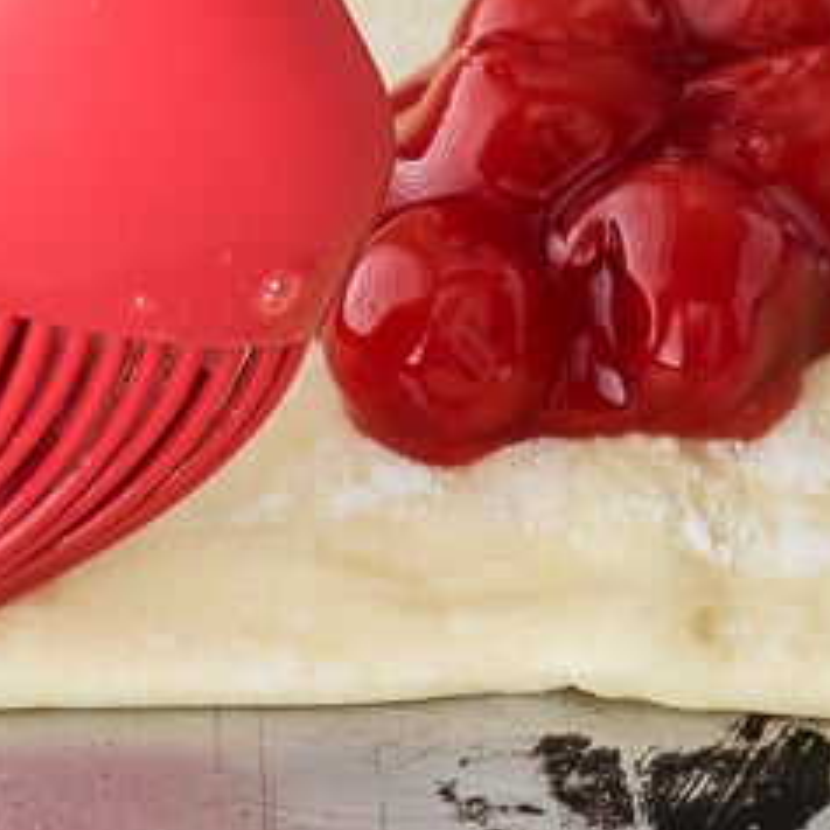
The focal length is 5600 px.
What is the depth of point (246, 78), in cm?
36.4
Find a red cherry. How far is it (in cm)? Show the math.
Location: (688, 299)
Endpoints: (614, 176), (761, 429)
Size in pixels = sqrt((761 - 614)^2 + (429 - 176)^2) = 293 px
Actual size: about 2.0 cm
Depth = focal length * actual size / size in pixels = 5600 * 2.0 / 293 = 38.2 cm
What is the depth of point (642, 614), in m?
0.37
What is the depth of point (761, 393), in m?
0.39
